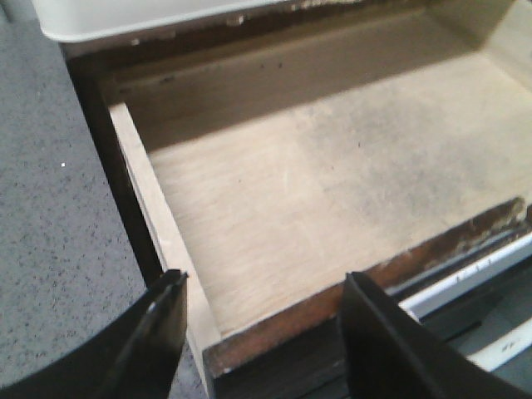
The left/right gap between the gripper fingers and the drawer at x=298, y=155 measures 2.4 cm to the right.
The remaining forward travel before the fingers are even with the drawer at x=298, y=155 is 16.4 cm.
